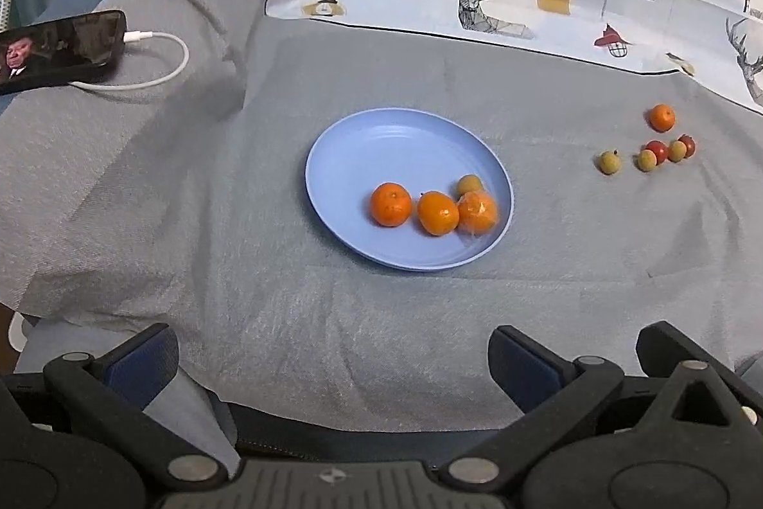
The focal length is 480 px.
1. If you tore the picture into two strips with a vertical tear separating the yellow-green round fruit near x=608, y=162 from the black smartphone, which strip would the black smartphone be on, the left or right strip?
Left.
2. Coming at the yellow-green round fruit near x=608, y=162 from the side opposite the black smartphone: is that the right or left in the camera image?
Right.
3. Of the black smartphone and the yellow-green round fruit near x=608, y=162, is the black smartphone the one that isn't nearer the camera?
No.
